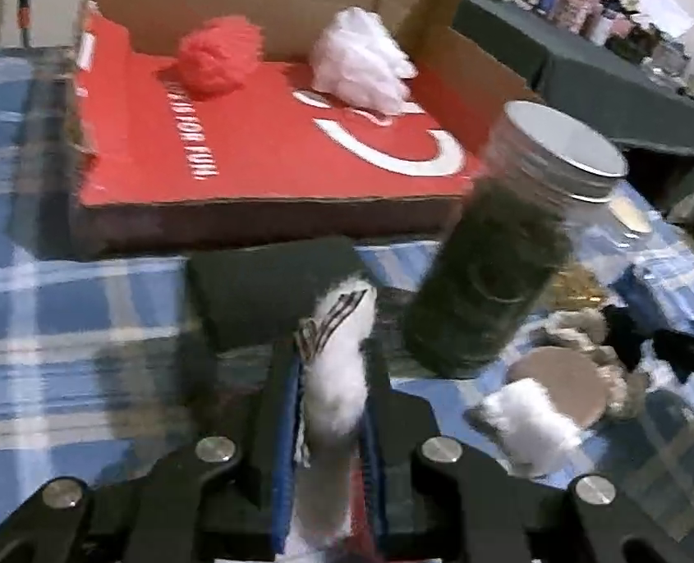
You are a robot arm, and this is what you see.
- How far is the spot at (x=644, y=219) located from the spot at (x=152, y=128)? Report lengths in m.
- Looks like 0.332m.
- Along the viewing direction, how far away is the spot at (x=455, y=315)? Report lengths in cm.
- Depth: 22.5cm.
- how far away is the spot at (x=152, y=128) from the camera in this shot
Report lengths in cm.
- I'd estimate 31.6cm.
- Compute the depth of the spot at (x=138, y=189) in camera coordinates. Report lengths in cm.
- Roughly 25.7cm from the viewpoint.
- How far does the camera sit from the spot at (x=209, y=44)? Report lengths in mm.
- The depth is 344mm.
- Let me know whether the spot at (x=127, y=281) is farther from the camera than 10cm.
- Yep.
